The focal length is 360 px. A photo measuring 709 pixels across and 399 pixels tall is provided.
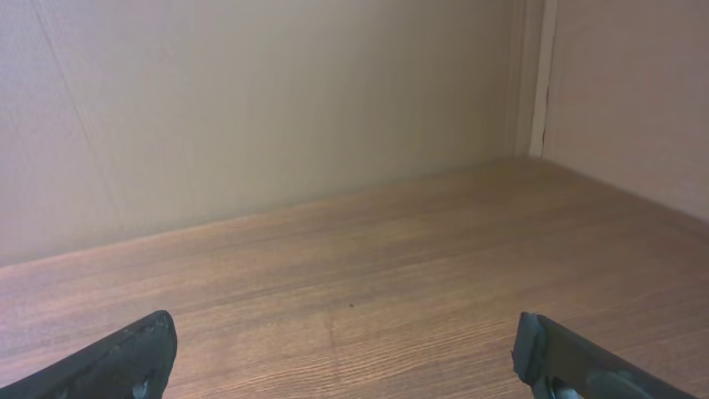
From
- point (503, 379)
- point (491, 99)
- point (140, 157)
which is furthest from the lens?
point (491, 99)

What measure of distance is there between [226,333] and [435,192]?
1.286 ft

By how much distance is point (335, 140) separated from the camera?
2.032ft

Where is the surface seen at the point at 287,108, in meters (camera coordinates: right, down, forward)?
(-0.102, -0.146, 0.580)

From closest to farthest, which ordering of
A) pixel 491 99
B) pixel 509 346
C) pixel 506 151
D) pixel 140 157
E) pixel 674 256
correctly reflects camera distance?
pixel 509 346, pixel 674 256, pixel 140 157, pixel 491 99, pixel 506 151

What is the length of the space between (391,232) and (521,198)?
215 millimetres

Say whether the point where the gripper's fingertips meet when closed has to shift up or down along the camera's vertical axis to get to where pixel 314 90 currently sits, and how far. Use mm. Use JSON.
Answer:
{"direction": "up", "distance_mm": 209}

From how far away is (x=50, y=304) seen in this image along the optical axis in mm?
448

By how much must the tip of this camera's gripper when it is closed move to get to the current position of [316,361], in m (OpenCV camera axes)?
(-0.031, 0.111, 0.225)

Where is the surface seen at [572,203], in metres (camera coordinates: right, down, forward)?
(0.323, 0.007, 0.522)

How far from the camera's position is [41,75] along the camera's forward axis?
48.3 centimetres

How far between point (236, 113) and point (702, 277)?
0.609 meters

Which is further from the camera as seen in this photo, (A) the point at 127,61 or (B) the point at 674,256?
(A) the point at 127,61

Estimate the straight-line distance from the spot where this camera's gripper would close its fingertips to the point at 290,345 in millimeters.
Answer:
273

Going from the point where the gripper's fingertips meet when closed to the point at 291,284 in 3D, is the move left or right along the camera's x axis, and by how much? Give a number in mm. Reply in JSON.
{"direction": "left", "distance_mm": 70}

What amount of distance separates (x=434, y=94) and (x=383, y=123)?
104mm

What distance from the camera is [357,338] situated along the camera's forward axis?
13.32 inches

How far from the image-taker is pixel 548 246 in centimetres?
43.3

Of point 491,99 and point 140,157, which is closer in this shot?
point 140,157

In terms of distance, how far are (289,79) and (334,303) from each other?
1.169ft

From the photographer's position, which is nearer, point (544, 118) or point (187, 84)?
point (187, 84)

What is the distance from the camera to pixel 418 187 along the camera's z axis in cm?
63.5

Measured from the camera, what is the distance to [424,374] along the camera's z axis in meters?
0.295

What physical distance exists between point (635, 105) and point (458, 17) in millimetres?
295

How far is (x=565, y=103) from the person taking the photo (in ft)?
2.052

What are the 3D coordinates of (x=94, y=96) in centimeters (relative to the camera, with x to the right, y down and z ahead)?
(-36.6, -14.5, 50.8)

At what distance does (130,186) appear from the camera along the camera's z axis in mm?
567
